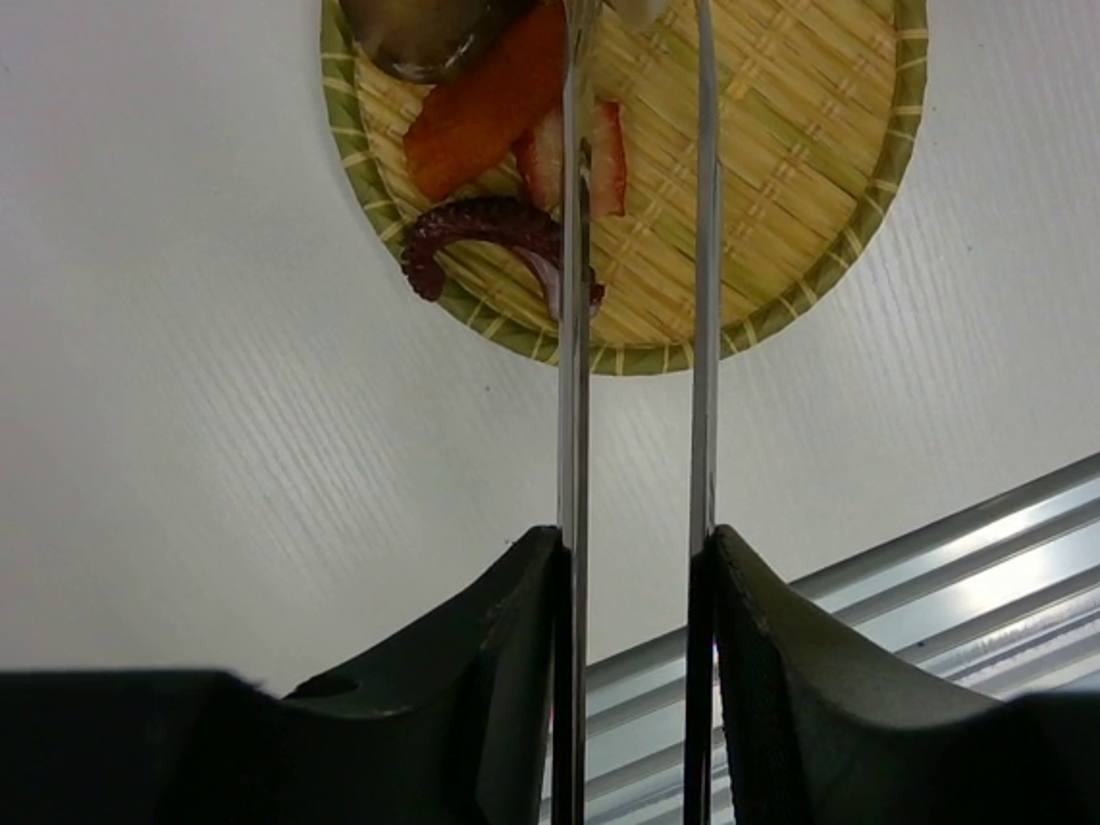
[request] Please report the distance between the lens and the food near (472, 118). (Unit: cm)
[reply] 21.0 centimetres
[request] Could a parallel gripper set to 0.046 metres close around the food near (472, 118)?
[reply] Yes
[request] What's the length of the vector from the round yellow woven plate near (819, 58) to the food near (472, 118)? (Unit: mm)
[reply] 108 millimetres
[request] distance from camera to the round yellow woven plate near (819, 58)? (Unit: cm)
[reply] 22.9 centimetres
